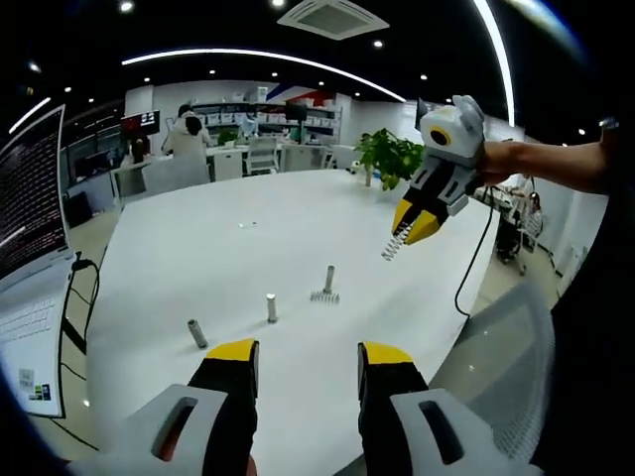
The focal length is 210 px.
What's the camera depth reading for the spot at pixel (439, 298), in millimetres? Reply in plain English.
The camera is 382 mm from the spot at pixel (439, 298).
Determine the distance from the spot at pixel (403, 223) to the spot at pixel (288, 421). (Unit: millimetres) Reply in plain English.
The distance is about 281 mm.
Can you tell me which is farther away, the spot at pixel (137, 285) or the spot at pixel (288, 421)? Reply in plain English.
The spot at pixel (137, 285) is more distant.
the spot at pixel (403, 223) further than 400 mm from cam
(yes/no)
No.
How much is the distance from the spot at pixel (198, 193) to the spot at pixel (439, 298), in millimetres? Reply in plain English.
It's about 992 mm.
Report the depth difference of the spot at pixel (198, 193) with respect to the spot at pixel (440, 164). (Unit: millimetres) Reply in plain English.
by 624 mm
